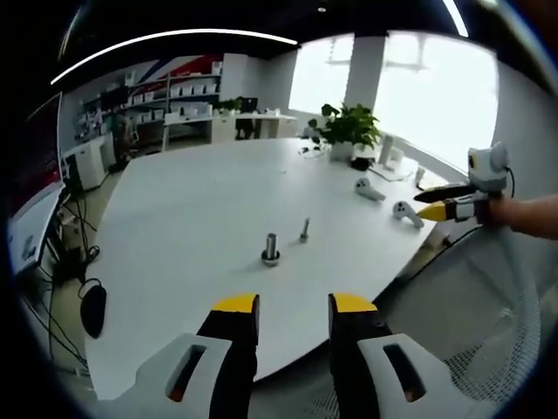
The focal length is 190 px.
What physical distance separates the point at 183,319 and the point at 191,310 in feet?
0.073

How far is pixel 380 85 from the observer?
216.7 centimetres

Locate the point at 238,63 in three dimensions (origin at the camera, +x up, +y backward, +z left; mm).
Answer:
(4440, -4025, 1559)

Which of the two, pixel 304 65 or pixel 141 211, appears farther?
pixel 304 65

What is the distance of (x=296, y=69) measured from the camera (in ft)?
12.051

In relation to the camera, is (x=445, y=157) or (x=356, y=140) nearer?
(x=356, y=140)

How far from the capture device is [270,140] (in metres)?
1.247

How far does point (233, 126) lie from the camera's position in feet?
9.222

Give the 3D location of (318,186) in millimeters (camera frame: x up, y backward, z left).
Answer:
(100, -696, -106)

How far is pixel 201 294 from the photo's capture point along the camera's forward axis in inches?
10.87

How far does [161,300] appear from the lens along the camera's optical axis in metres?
0.242

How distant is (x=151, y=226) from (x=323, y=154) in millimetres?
1003

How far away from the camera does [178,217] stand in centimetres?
43.6

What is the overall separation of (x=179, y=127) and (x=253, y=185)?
508.2 centimetres

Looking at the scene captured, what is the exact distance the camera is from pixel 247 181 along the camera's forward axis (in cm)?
66.3

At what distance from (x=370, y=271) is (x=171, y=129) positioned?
5.566 m

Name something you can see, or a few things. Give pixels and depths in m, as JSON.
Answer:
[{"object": "slimmer grey bolt", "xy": [305, 229], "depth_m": 0.416}, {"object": "large white round table", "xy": [175, 218], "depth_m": 0.432}]

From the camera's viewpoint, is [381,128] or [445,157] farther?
[381,128]
